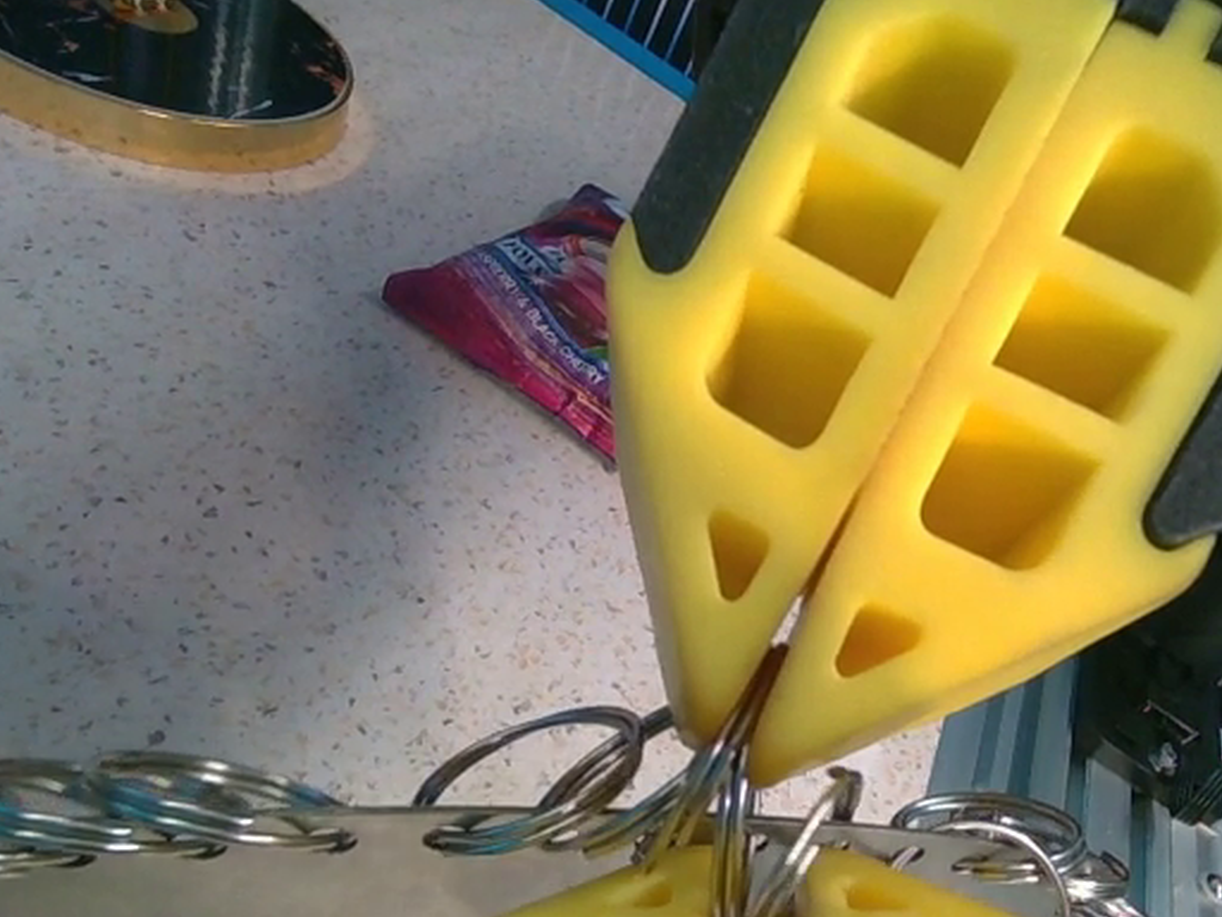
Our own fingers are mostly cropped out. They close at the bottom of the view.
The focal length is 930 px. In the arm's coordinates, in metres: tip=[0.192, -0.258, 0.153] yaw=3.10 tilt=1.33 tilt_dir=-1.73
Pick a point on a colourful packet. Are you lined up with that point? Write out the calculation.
Colourful packet: at (519, 302)
Going straight down, the gripper lands at: (762, 899)
Offset right in the image ≈ -0.050 m
Offset up in the image ≈ 0.271 m
Image right, in the arm's axes = (cos(yaw), sin(yaw)) = (cos(3.10), sin(3.10)) = (-0.999, 0.042)
Image up, in the arm's axes = (-sin(yaw), cos(yaw)) = (-0.042, -0.999)
Move = offset right × image right + offset up × image up = -0.050 × (-0.999, 0.042) + 0.271 × (-0.042, -0.999) = (0.039, -0.273) m
Goal = tip + move = (0.192, -0.258) + (0.039, -0.273) = (0.231, -0.531) m
Distance to move = √(0.039² + (-0.273)²) = 0.276 m
Lined up (within 0.02 m)? 0.276 ≥ 0.02, so no
